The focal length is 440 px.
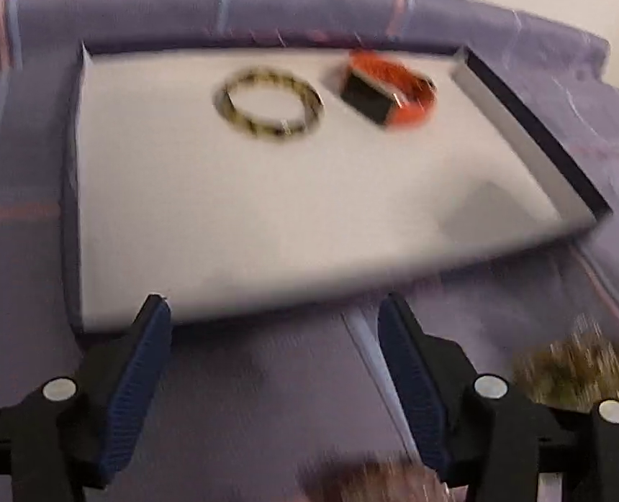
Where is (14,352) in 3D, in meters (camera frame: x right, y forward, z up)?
(-0.111, 0.140, -0.043)

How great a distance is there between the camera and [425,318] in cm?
19.8

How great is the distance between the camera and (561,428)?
0.073 meters

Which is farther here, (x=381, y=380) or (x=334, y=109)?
(x=334, y=109)

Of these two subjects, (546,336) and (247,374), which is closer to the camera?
(247,374)

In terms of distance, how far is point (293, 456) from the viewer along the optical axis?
0.149 meters

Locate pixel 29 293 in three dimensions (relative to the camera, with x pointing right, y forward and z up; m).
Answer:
(-0.115, 0.156, -0.021)

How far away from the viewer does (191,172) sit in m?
0.214

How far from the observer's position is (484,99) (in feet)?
1.050

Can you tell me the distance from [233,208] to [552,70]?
50.9cm

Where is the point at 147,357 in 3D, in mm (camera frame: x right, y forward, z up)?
(-36, 94, -25)

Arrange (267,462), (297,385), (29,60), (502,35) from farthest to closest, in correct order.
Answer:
(502,35) > (29,60) > (297,385) > (267,462)

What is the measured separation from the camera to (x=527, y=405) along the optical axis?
0.246ft

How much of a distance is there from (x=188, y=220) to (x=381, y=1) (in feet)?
0.922

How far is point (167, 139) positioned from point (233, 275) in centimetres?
9.0

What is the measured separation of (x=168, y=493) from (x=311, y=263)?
4.54 inches

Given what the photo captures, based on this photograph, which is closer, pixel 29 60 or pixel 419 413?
pixel 419 413

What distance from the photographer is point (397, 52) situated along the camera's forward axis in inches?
12.13

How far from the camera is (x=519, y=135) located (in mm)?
296

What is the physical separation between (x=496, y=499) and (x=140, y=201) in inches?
7.40

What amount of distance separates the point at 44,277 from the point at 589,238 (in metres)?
0.321

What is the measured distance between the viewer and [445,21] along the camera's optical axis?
1.248 ft

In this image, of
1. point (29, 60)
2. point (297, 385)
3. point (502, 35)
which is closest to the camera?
point (297, 385)
